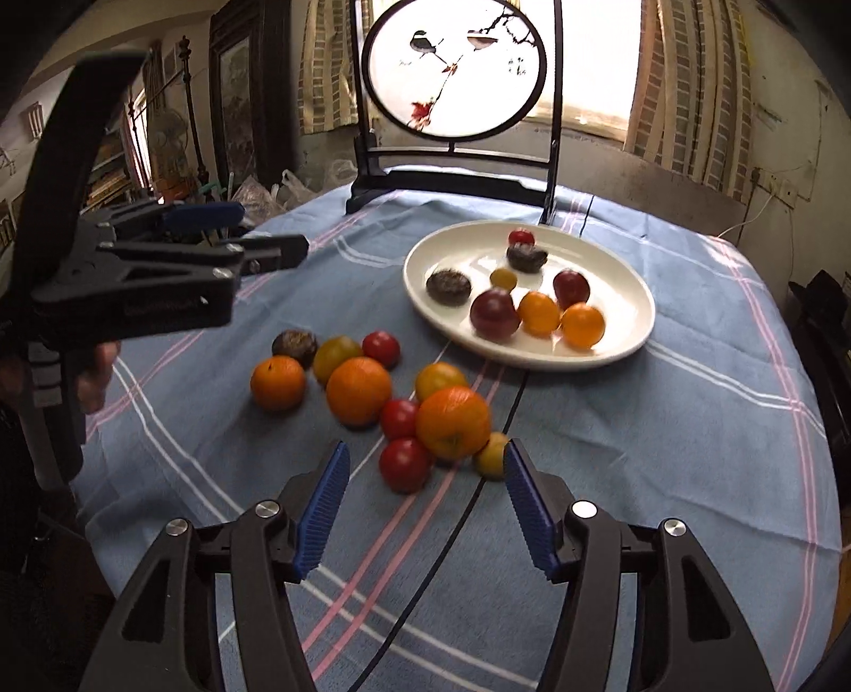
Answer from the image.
<question>If the small red tomato seen at (406, 462) is ranked as more distant from the camera than the orange tomato seen at (539, 313), is that ranking wrong or correct?</question>
<answer>wrong</answer>
<question>Passing an item from the spot of the orange tomato seen at (539, 313) to the spot of the small red tomato seen at (406, 462), which image direction does it move: right or left?</question>
<answer>left</answer>
<question>If the robot pushed the small red tomato seen at (406, 462) sideways toward the orange tomato seen at (539, 313), would it push to the left or right, as seen by the camera?</question>
<answer>right</answer>
